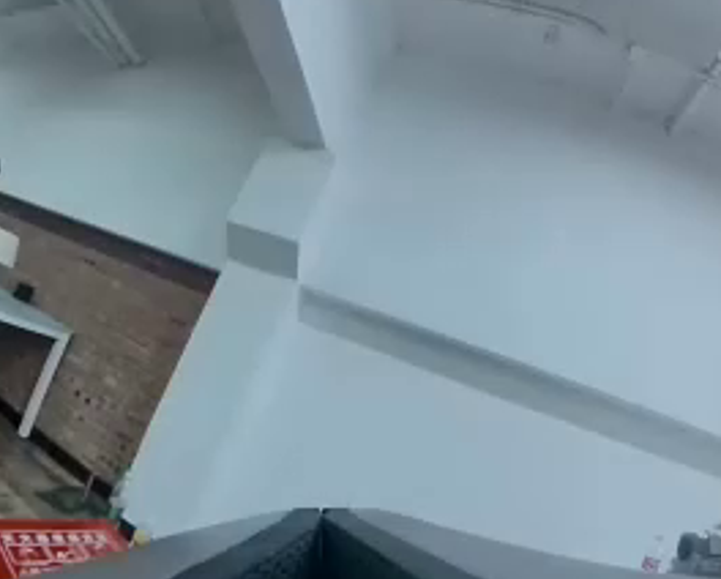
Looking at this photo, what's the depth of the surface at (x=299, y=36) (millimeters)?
~1446 mm.
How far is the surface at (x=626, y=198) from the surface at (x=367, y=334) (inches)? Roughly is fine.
~59 in.
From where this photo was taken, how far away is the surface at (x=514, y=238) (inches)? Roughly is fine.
~77 in.
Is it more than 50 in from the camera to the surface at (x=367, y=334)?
Yes.
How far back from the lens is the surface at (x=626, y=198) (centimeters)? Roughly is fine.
~197 cm.
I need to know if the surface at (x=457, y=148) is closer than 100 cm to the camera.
No.
